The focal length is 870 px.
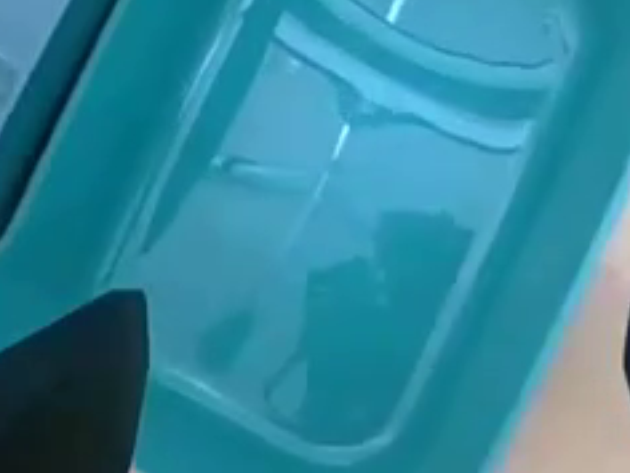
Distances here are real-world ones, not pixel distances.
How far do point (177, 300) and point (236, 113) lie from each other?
0.064m

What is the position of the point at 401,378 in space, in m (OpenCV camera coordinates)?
(0.027, 0.044, 0.275)

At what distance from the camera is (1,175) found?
226 mm

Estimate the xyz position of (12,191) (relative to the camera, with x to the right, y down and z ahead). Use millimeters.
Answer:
(-83, -13, 235)

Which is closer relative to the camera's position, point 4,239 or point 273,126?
point 4,239

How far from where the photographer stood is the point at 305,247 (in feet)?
0.921

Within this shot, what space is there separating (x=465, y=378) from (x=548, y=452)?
0.041 m

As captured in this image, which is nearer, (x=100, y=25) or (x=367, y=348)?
(x=100, y=25)

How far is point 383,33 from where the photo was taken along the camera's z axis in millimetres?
279

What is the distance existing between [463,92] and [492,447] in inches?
4.81

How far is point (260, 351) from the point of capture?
0.923ft

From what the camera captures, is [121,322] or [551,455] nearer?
[121,322]

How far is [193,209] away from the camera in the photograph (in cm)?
28.6

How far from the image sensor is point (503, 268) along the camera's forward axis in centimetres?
26.5

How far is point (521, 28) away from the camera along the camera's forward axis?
27.3cm

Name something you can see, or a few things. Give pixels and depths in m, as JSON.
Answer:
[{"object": "lighter teal tray", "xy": [385, 142], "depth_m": 0.278}]

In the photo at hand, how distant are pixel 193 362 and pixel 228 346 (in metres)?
0.013

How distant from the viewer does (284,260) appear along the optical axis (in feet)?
0.924
